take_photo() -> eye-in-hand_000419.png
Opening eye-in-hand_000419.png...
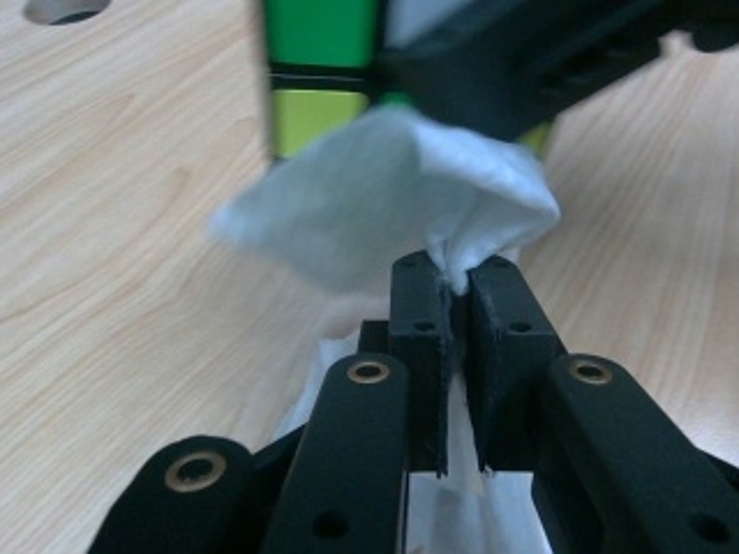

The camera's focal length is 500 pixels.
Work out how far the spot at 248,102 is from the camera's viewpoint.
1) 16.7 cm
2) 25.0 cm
2
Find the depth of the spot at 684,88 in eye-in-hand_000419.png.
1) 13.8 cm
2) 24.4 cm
2
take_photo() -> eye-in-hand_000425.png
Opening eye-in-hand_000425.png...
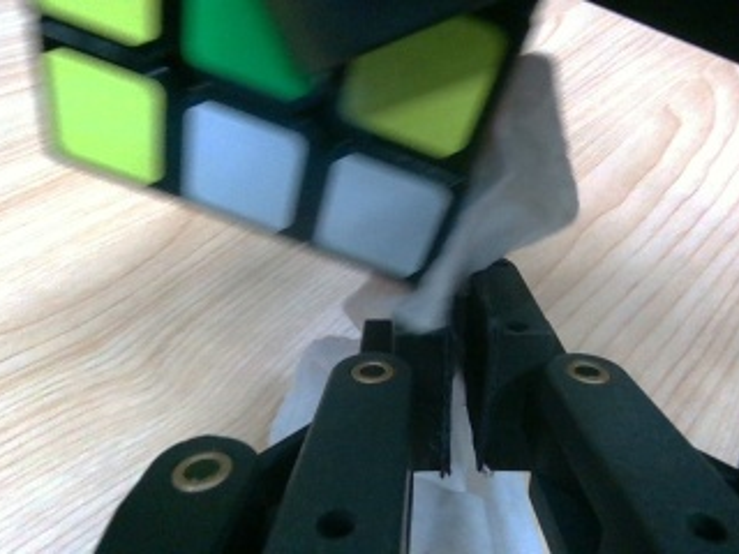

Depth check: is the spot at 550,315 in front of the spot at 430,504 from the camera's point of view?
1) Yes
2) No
2
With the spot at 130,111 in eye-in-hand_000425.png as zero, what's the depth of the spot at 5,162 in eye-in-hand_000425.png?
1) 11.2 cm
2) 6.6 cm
1
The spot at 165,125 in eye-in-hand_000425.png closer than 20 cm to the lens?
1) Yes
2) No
1
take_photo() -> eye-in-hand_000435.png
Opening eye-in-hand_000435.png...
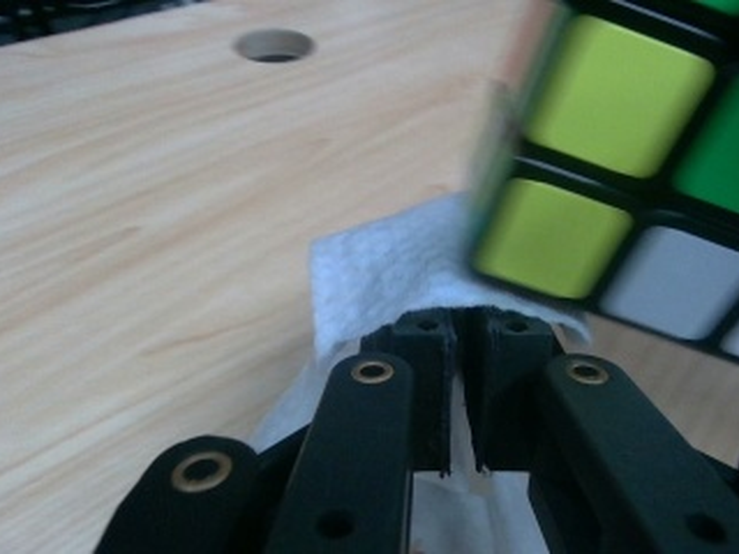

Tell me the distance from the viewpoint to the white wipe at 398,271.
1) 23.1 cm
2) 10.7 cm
2
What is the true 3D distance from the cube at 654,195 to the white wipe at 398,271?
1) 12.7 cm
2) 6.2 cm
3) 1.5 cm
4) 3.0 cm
2
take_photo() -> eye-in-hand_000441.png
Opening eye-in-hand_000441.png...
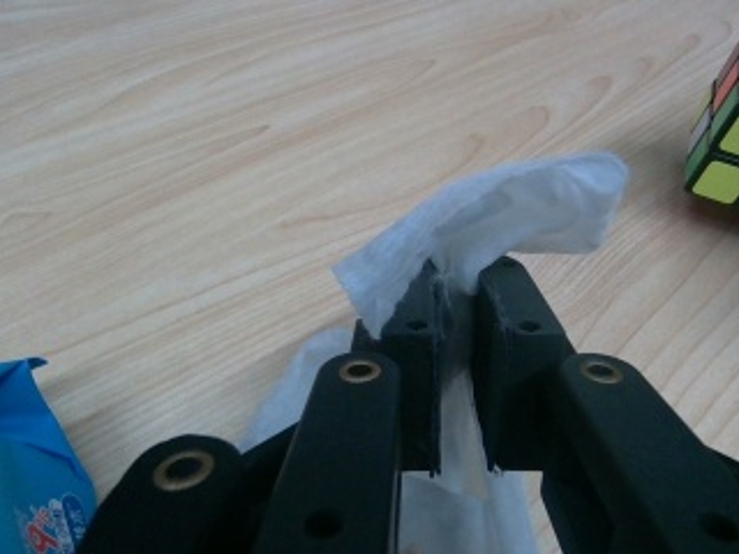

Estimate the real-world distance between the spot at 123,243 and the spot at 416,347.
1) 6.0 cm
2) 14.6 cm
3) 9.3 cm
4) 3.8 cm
2
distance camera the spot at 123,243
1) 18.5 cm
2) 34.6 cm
1
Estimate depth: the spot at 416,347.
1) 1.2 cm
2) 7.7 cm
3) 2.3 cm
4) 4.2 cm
2
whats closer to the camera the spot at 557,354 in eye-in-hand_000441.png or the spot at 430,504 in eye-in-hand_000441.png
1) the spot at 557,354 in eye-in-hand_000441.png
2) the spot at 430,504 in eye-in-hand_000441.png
1
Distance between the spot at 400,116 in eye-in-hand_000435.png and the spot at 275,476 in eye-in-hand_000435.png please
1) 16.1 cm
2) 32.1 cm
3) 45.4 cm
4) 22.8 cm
4
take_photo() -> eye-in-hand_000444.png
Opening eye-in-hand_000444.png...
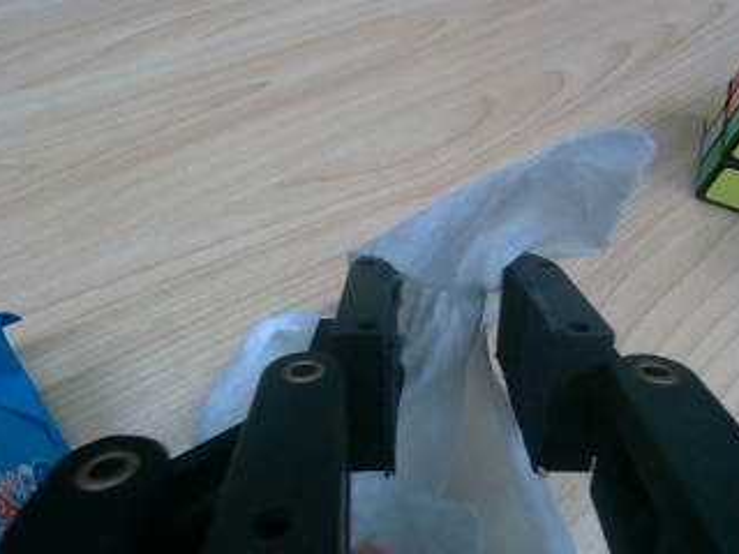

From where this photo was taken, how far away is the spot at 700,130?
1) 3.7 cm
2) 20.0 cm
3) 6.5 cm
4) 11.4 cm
2
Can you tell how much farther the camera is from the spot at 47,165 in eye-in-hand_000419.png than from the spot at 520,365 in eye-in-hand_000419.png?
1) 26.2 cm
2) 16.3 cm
2
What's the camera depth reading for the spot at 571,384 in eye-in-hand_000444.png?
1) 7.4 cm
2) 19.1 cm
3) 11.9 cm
1
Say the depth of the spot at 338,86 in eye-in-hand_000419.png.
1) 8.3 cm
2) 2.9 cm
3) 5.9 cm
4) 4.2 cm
1
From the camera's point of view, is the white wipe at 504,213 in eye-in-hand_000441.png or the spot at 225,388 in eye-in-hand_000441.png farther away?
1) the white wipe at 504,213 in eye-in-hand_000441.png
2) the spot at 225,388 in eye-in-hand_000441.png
2
